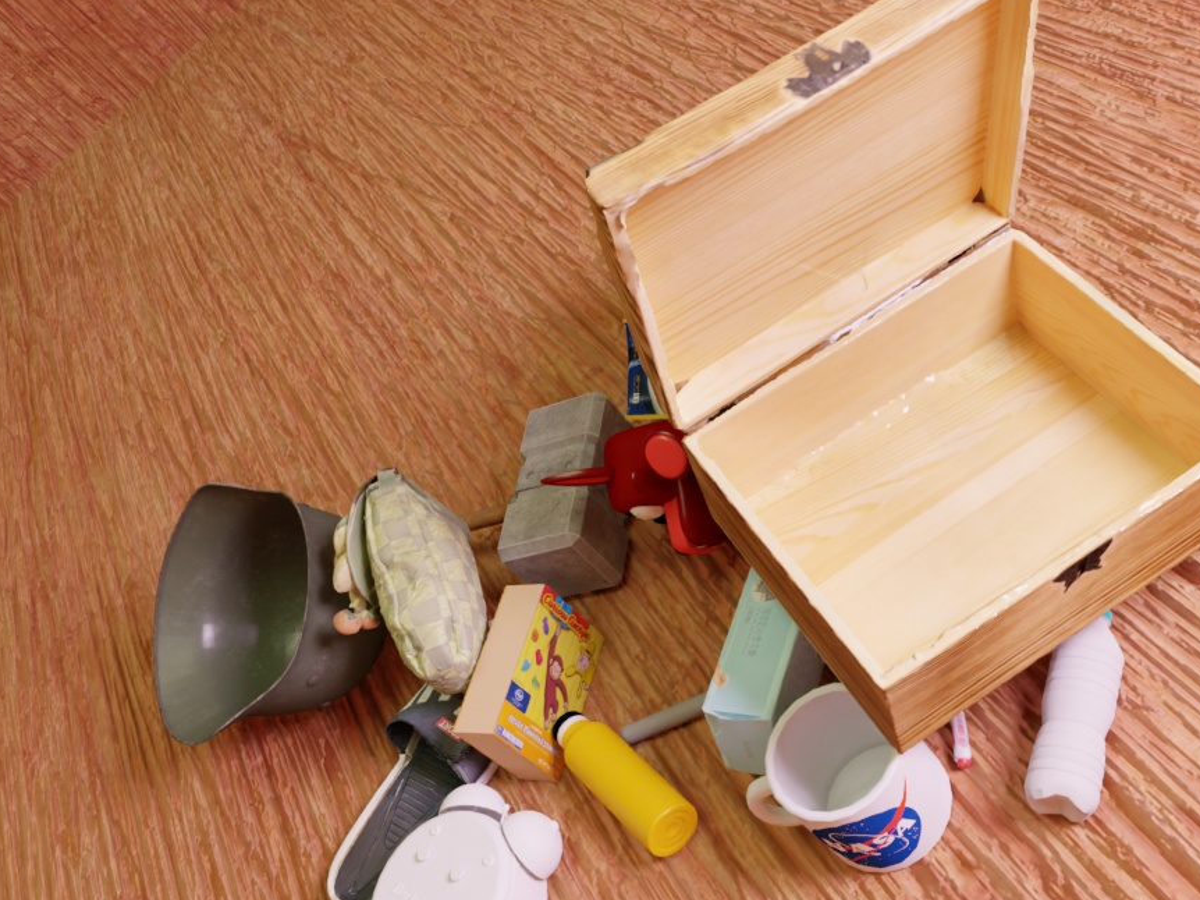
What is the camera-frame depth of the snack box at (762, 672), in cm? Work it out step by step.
Edges: (783, 608), (727, 769)
True size parallel to the image plane ≈ 12.0 cm
Apparent size = √((783 - 727)² + (769 - 608)²) = 170 px
Focal length ≈ 1280 px
Depth = focal length × true size / apparent size = 1280 × 12.0 / 170 = 90.4 cm
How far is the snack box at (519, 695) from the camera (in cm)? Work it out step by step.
Edges: (564, 598), (501, 767)
True size parallel to the image plane ≈ 14.2 cm
Apparent size = √((564 - 501)² + (767 - 598)²) = 180 px
Depth = focal length × true size / apparent size = 1280 × 14.2 / 180 = 101.0 cm
